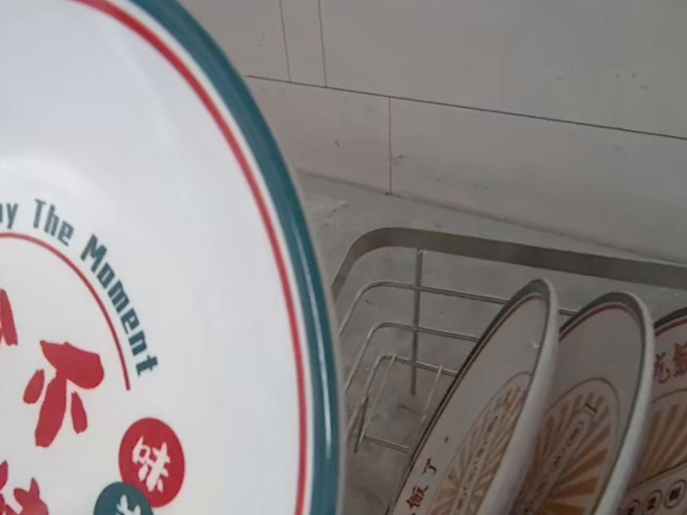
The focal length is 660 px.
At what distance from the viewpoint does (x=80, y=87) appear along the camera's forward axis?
13.9 centimetres

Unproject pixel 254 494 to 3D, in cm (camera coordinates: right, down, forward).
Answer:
(-1.6, 4.0, 11.2)

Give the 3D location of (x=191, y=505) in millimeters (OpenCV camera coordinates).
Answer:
(-30, 46, 123)

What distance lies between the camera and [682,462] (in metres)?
0.24

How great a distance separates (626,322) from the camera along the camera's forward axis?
0.27m

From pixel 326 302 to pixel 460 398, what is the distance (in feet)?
0.94

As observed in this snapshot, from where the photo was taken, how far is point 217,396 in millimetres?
121

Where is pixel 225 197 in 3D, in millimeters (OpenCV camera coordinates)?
(-22, -9, 119)

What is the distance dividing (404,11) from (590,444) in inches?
15.04

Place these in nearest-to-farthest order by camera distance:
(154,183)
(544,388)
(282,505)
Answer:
(282,505)
(154,183)
(544,388)

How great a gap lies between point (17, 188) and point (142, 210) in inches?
1.78

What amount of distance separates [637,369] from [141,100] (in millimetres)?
185

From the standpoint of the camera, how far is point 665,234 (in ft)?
1.80

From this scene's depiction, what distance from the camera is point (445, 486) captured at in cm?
34.3

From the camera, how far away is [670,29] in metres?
0.48

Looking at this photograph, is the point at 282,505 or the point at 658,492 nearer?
the point at 282,505

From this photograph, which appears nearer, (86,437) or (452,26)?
(86,437)

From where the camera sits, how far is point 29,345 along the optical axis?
0.15 metres

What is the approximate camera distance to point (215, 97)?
118mm

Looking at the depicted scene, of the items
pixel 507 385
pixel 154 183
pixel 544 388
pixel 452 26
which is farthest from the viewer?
pixel 452 26

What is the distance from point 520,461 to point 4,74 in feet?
0.62

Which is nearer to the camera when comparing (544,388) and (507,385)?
(544,388)

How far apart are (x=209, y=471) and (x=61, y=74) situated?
0.09 metres
